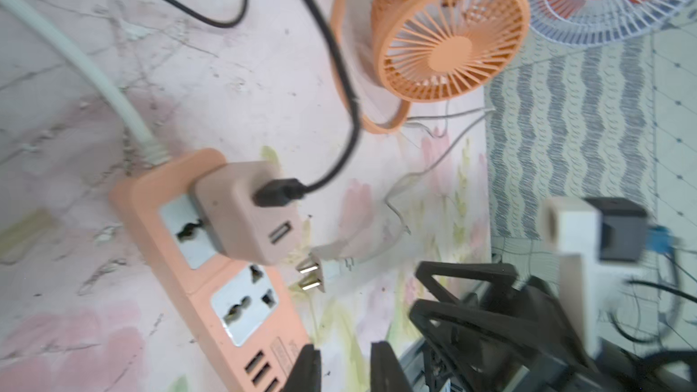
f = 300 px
What's the remaining forward stroke to the pink adapter @ <238, 217>, in m? Just the number. Answer: 0.043
What's the remaining forward stroke to the peach power strip @ <245, 312>, in m? Just the number. Answer: 0.060
What's the remaining forward stroke to the grey two-pin plug @ <318, 274>, in m? Just the number. Answer: 0.129
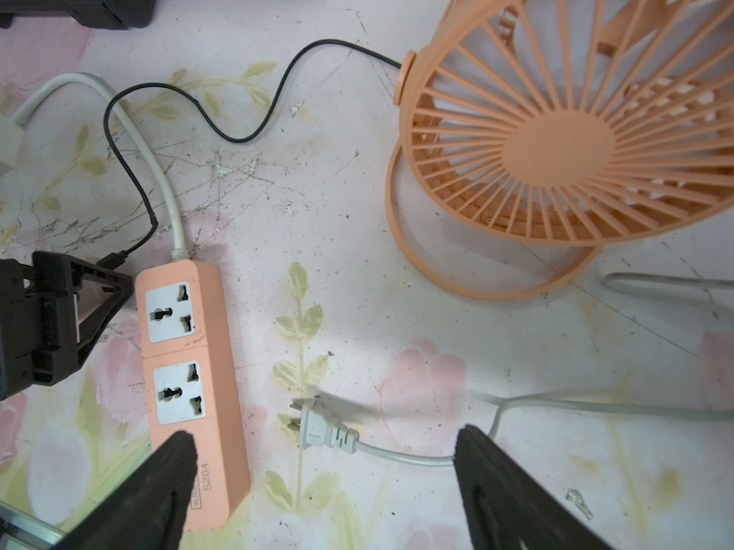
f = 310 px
What's the remaining forward stroke to the peach-orange power strip, in m? Just the number. Answer: 0.092
What's the remaining forward stroke to the orange fan, in m? Just the number. Answer: 0.067
What's the remaining forward stroke to the white two-pin plug, in m? Just the number. Answer: 0.070
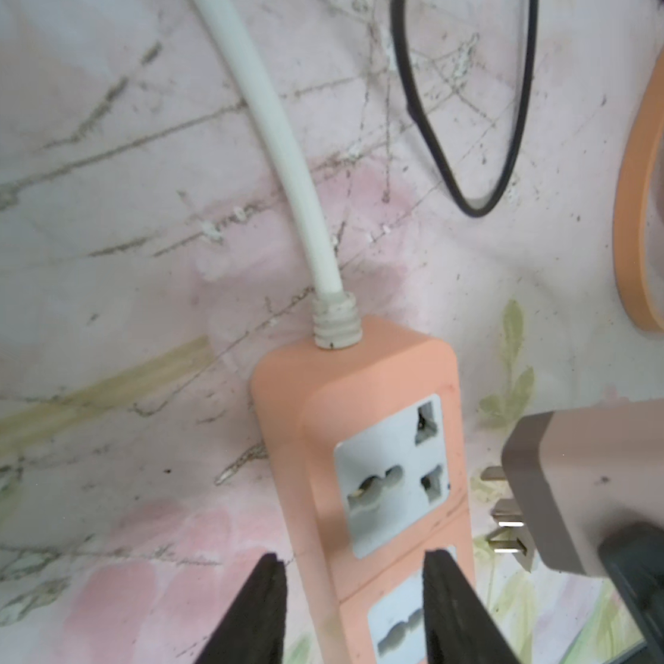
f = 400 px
What's the remaining forward stroke to the end socket @ <391, 475>, in m? Just the number. Answer: 0.021
